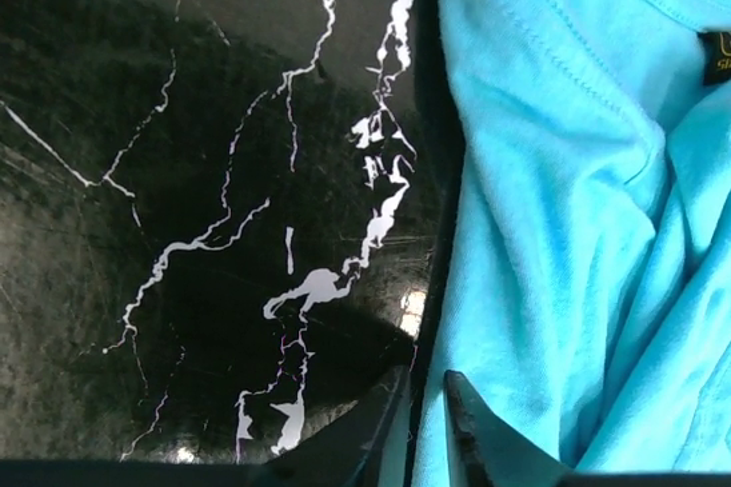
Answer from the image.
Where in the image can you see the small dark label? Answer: x=726, y=55
